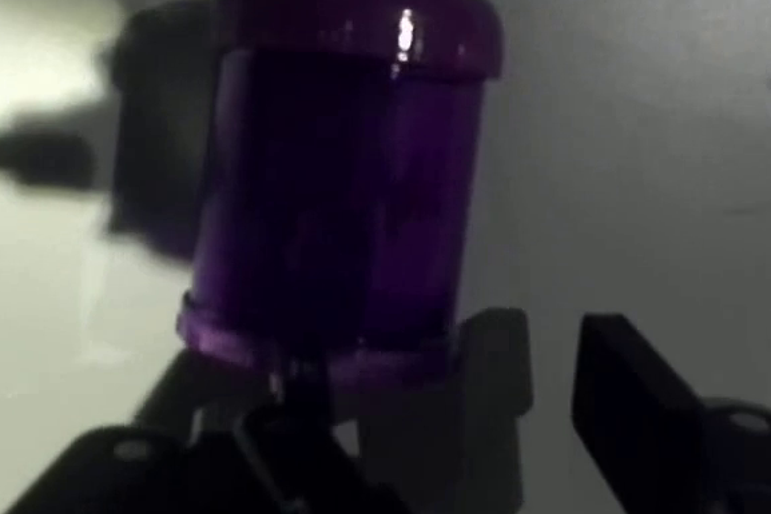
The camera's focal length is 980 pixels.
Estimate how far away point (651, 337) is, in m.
0.191
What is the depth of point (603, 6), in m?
0.180
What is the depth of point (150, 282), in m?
0.184
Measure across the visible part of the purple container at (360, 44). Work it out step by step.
True size ~ 3.9 cm
Edges: (209, 161), (469, 190)
Size in pixels = sqrt((469 - 209)**2 + (190 - 161)**2) = 262 px
